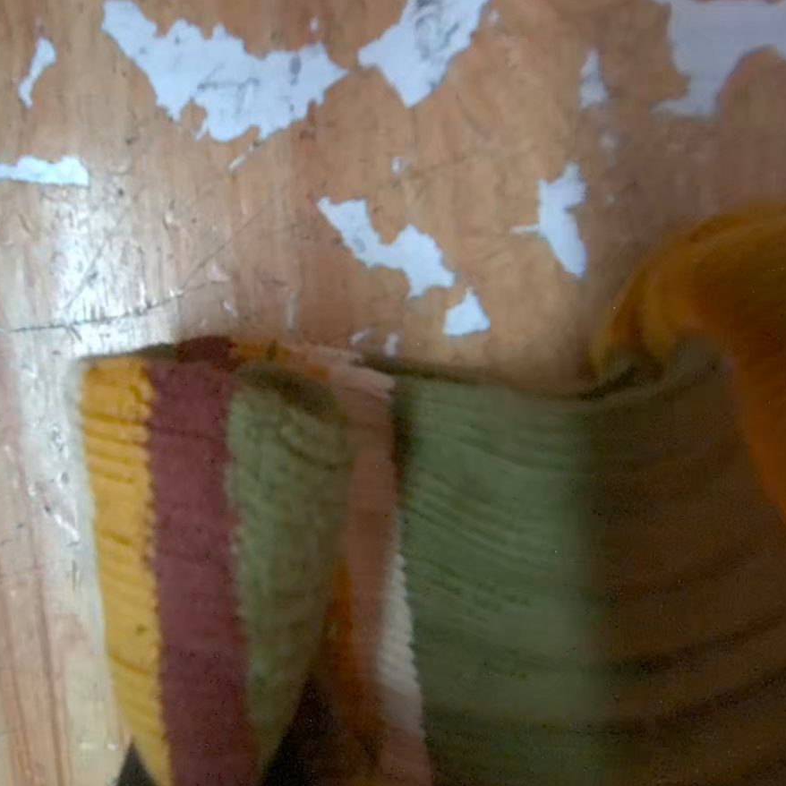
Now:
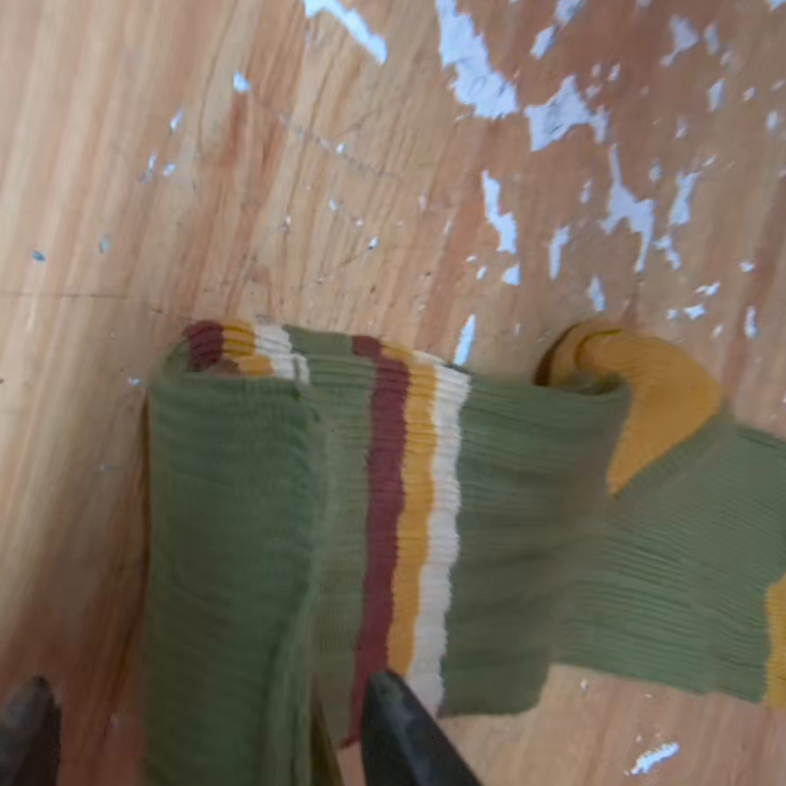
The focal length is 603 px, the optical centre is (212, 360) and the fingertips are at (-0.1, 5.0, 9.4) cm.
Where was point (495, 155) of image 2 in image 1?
[332, 163]
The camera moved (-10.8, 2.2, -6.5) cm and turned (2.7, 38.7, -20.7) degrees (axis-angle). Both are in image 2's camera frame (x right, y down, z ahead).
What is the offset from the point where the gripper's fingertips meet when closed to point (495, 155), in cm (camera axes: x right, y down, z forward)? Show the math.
Same point in image 1: (332, 163)
Lens distortion: small
With the camera's turn undone = (332, 163) rotated by (-2.7, -38.7, 20.7) degrees = (-24, 163)
Shift in x = -24 - 495 = -519 px
Pixels from centre = -24 - 212 = -236 px
Depth = (focal length · move right - pixels from centre · move ahead) / shift = (603 · (-10.8) - (-236) · (-6.5)) / (-519) = (-6512.4 - 1534) / (-519) = -8046.4 / (-519) = 15.5 cm
Right of the camera ≈ 7.3 cm
Down from the camera ≈ -5.0 cm
From the fingertips = (right, down, depth) - fingertips = (7.3, -5.0, 15.5) - (-0.1, 5.0, 9.4) = (7.4, -10.0, 6.1) cm
Between the fingers? no
